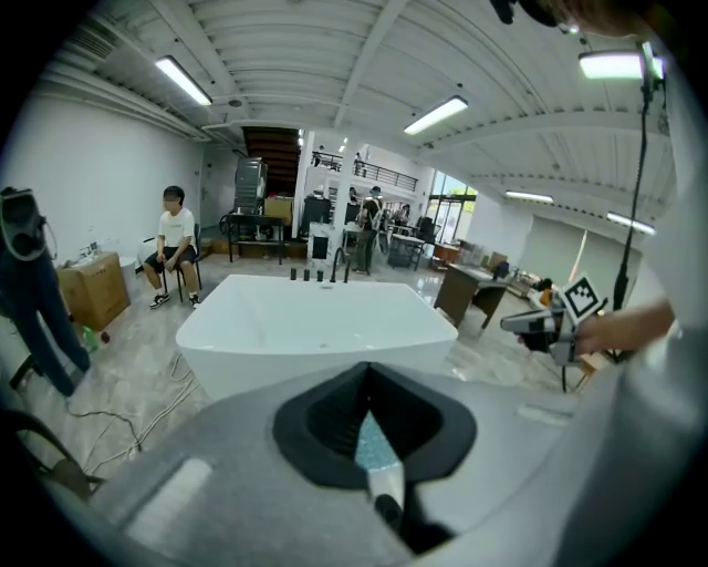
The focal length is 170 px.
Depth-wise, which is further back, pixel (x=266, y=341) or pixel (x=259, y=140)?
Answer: pixel (x=259, y=140)
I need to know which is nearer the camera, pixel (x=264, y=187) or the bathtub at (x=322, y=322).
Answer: the bathtub at (x=322, y=322)
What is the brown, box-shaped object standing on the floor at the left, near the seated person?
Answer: It is a cardboard box.
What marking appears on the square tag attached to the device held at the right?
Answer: A black-and-white fiducial pattern
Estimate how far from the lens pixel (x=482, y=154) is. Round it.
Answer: 2.4 meters
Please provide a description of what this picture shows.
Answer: A wide-angle view from a gripper-mounted camera shows a spacious white-walled workshop with a bathtub in the foreground, a seated person to the left, and desks, equipment and other people in the background.
